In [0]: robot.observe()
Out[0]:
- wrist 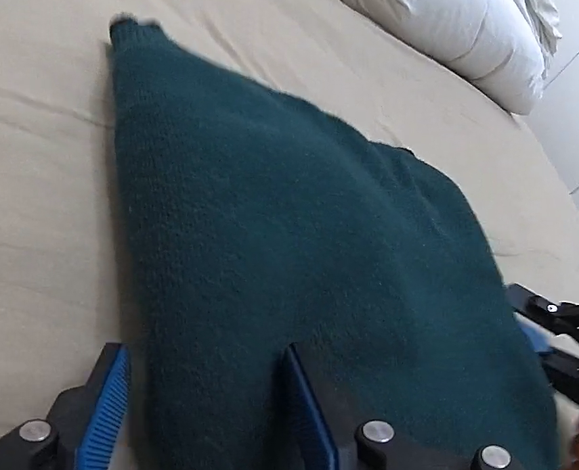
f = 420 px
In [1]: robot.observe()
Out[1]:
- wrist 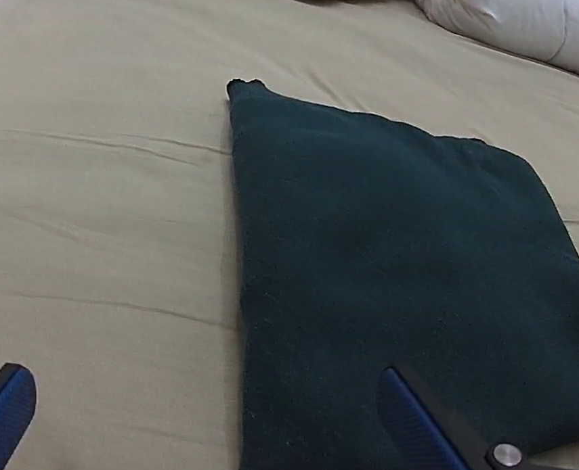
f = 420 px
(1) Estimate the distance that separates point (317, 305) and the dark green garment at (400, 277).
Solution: Just about 0.055 meters.
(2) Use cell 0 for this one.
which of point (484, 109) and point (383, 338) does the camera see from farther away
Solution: Probably point (484, 109).
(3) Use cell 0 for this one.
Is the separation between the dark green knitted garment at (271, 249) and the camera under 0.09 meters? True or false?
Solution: false
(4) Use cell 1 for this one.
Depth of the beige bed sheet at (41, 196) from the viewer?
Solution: Close to 0.228 meters.
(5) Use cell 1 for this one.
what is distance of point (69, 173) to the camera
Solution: Point (69, 173) sits about 0.245 meters away.
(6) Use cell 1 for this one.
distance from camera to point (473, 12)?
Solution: Its depth is about 0.581 meters.
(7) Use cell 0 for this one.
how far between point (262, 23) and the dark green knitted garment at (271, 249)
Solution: Just about 0.292 meters.
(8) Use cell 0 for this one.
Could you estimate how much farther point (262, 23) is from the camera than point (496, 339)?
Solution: Point (262, 23) is farther by 0.147 meters.
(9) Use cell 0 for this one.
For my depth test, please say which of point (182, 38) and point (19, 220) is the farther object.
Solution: Farther: point (182, 38)
